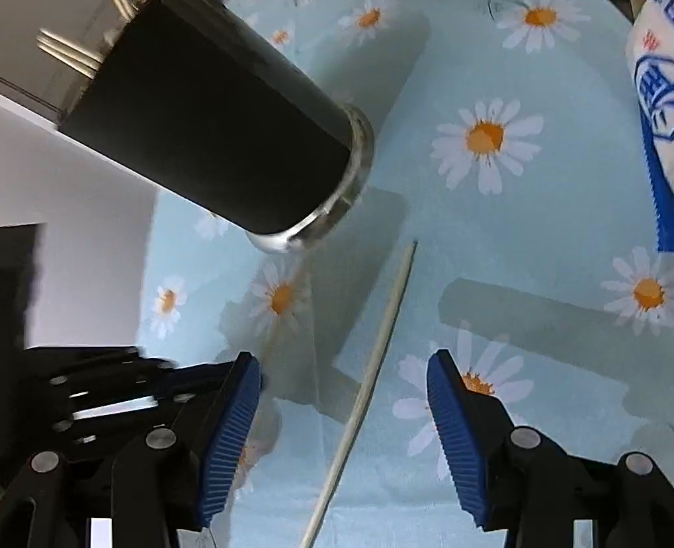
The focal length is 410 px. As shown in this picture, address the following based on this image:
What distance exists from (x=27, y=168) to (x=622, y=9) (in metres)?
1.72

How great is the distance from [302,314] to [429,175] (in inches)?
4.30

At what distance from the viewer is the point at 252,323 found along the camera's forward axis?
0.872 ft

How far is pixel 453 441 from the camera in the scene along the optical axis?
0.09 m

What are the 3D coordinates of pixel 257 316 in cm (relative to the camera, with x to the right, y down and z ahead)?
(-5.2, 2.8, 26.5)

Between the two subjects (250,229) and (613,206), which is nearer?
(613,206)

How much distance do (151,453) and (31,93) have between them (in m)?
1.72

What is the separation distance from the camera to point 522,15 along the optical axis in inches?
7.99

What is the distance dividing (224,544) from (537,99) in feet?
1.08

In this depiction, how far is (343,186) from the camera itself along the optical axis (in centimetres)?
24.3

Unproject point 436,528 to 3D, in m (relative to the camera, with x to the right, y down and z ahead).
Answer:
(0.044, 0.114, 0.151)

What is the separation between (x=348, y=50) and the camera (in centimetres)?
30.3

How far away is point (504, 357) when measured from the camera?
0.16 m

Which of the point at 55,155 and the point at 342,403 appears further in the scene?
the point at 55,155

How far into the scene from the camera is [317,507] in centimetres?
19.0

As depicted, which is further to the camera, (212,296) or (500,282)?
(212,296)

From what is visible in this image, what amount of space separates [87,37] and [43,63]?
220mm

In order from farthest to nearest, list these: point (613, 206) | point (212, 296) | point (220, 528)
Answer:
1. point (212, 296)
2. point (220, 528)
3. point (613, 206)

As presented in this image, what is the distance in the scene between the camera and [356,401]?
0.20m

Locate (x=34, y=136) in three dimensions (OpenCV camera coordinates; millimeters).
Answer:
(-1220, -538, 1226)

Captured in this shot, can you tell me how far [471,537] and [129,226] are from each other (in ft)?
5.60

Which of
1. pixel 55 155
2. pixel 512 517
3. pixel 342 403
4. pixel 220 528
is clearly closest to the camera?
pixel 512 517

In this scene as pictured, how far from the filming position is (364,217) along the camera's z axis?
9.24 inches
